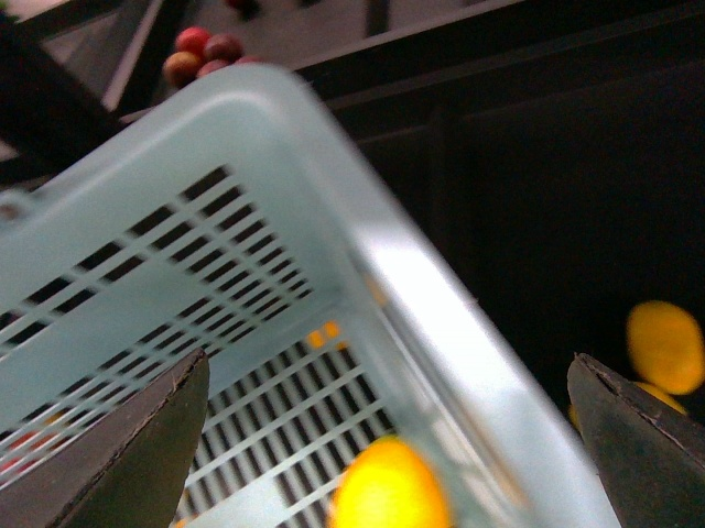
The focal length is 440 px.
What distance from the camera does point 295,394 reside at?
333 millimetres

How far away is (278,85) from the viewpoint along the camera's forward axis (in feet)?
0.565

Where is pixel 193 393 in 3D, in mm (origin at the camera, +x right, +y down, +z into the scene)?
(-32, 25, 88)

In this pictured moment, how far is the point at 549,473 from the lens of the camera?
0.104 metres

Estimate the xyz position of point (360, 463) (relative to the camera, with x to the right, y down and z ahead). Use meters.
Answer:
(0.005, 0.121, 0.272)

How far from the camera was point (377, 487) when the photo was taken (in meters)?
0.249

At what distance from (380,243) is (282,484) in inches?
9.40

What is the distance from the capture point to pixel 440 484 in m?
0.257

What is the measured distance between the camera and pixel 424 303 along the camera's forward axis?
0.129 meters

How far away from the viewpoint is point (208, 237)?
0.227m

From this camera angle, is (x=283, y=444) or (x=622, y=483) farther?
(x=283, y=444)

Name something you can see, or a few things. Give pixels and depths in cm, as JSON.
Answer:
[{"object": "light aqua slotted plastic basket", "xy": [166, 253], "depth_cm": 21.6}]

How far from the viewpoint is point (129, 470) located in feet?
0.226

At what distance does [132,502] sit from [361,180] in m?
0.112

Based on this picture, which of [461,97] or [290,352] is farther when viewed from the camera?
[461,97]

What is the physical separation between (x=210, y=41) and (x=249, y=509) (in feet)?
3.038

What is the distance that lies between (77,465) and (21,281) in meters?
0.159

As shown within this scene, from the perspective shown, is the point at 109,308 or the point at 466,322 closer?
the point at 466,322
